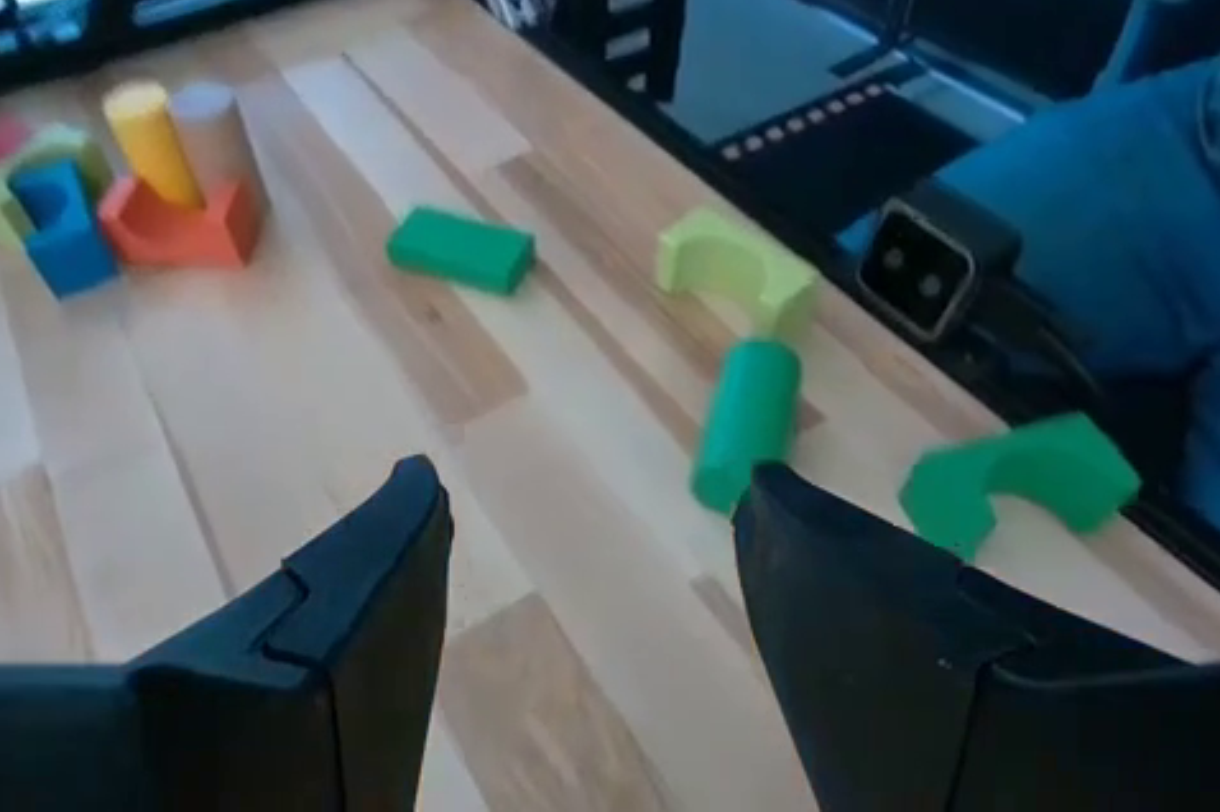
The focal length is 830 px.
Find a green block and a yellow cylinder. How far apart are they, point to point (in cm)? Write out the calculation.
Green block: at (468, 251), depth ≈ 36.2 cm
Yellow cylinder: at (139, 100), depth ≈ 36.7 cm
Difference in the image plane ≈ 16.3 cm
Depth difference = 36.7 − 36.2 = 0.5 cm
Straight-line distance = √(difference in the image plane² + depth difference²) = √(16.3² + 0.5²) = 16.3 cm
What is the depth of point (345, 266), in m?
0.380
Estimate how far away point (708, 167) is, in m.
0.419
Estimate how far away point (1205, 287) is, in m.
0.656
